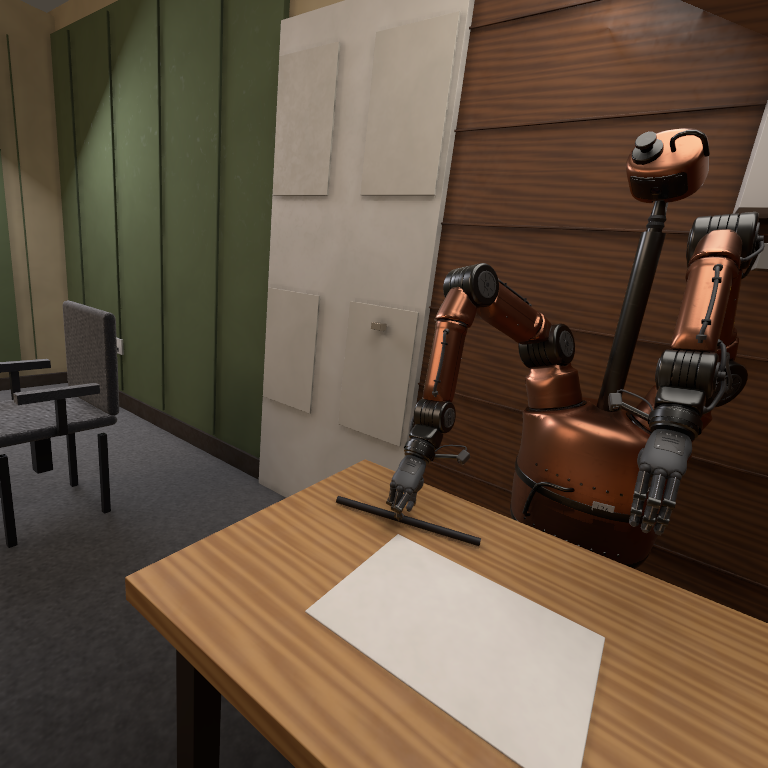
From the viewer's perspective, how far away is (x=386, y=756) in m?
0.42

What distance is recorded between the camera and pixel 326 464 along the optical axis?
84.34 inches

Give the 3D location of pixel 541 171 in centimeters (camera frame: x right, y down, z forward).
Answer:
(54.2, -73.1, 142.6)

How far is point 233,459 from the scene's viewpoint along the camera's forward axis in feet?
8.62

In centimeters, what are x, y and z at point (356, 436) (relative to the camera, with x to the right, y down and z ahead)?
(-13.3, 25.4, 200.3)

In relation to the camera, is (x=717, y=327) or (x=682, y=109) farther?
(x=682, y=109)

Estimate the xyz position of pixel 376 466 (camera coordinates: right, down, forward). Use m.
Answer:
(-0.019, 0.212, 1.067)

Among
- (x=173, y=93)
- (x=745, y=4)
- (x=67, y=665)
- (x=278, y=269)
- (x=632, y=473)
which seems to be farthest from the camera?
(x=173, y=93)

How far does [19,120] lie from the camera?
124.27 inches

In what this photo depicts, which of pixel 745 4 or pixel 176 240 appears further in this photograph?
pixel 176 240

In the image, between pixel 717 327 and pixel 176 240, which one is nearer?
pixel 717 327

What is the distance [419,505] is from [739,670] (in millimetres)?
548

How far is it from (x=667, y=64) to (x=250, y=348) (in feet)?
6.97

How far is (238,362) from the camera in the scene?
2.48m

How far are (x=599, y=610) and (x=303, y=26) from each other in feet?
7.80

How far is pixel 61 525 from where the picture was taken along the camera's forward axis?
74.97 inches

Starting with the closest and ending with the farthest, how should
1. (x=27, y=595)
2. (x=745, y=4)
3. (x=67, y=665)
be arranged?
(x=745, y=4), (x=67, y=665), (x=27, y=595)

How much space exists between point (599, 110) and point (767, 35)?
396mm

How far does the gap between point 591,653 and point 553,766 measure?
0.604 ft

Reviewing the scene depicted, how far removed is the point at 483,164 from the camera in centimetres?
153.1

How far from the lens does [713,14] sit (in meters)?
1.14

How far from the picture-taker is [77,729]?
111.8 centimetres

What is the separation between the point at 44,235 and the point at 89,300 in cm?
64.8
